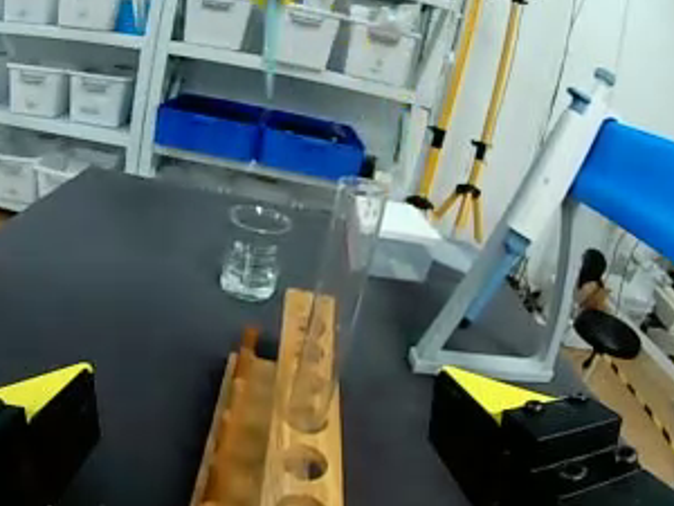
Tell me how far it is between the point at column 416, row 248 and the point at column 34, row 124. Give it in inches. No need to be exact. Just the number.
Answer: 75
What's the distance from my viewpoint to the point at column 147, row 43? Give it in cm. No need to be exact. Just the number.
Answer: 165
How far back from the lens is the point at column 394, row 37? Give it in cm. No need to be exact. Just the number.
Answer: 170
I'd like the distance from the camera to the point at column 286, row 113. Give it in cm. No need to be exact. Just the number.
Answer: 227
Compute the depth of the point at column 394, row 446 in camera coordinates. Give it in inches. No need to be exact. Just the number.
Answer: 13
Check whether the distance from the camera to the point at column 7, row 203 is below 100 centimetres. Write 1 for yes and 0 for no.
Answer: 0
